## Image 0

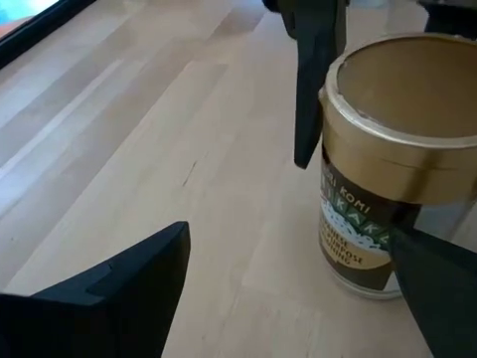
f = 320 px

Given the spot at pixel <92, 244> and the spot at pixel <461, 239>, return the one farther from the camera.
The spot at pixel <92, 244>.
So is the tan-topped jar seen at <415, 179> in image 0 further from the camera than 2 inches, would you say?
Yep.
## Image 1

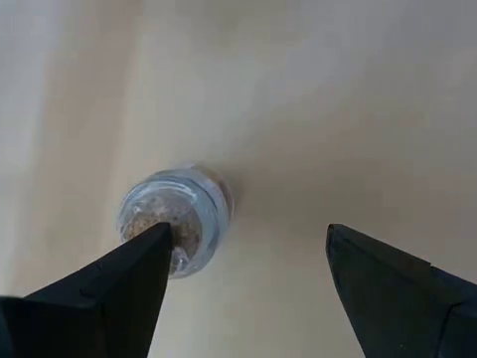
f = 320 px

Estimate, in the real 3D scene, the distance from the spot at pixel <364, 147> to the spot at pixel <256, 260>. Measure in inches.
Looks like 2.9 inches.
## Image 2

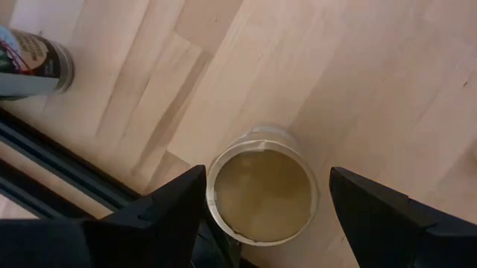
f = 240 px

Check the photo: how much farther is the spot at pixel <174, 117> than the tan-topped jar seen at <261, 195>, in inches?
Looks like 4.7 inches.
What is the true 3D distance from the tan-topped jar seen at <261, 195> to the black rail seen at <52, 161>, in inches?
Best guess: 9.4 inches.
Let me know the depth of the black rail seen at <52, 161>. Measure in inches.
About 9.7 inches.
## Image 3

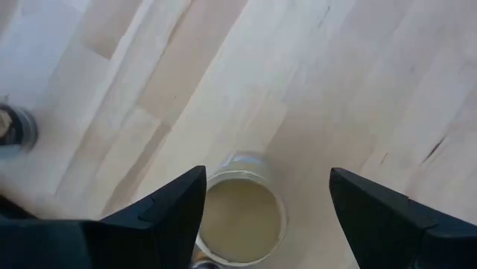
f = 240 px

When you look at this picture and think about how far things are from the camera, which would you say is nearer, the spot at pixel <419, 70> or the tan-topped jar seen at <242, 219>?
The tan-topped jar seen at <242, 219> is closer.
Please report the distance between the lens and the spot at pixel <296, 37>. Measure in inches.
9.4 inches.
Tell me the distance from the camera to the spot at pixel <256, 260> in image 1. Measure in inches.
6.3 inches or so.
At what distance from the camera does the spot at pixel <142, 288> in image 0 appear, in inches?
Roughly 2.8 inches.
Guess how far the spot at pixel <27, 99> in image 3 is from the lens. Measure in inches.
The depth is 10.2 inches.
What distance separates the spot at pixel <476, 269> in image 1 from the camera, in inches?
It's 6.0 inches away.
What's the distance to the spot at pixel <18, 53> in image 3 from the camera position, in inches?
The spot at pixel <18, 53> in image 3 sits about 10.1 inches away.
